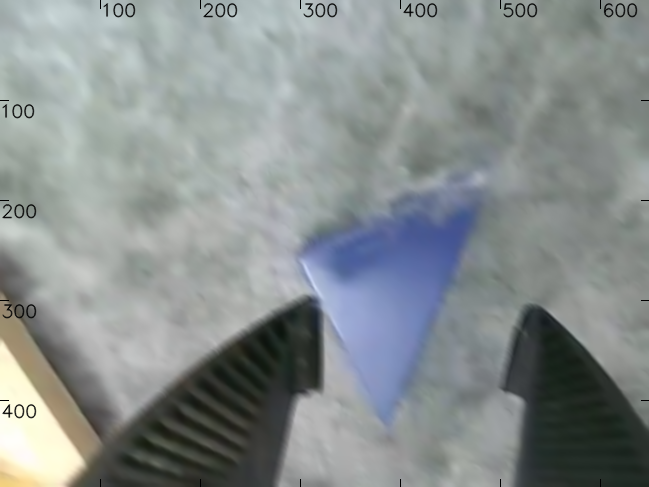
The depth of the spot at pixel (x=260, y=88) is 13 cm.
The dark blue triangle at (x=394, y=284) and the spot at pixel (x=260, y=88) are 5 cm apart.
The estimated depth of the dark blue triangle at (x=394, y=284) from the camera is 14 cm.
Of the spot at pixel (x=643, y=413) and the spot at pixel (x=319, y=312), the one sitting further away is the spot at pixel (x=643, y=413).
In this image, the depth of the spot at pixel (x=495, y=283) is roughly 14 cm.
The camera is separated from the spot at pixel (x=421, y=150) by 13 cm.
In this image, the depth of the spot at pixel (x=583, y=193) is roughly 13 cm.
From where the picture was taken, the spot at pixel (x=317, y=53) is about 13 cm away.
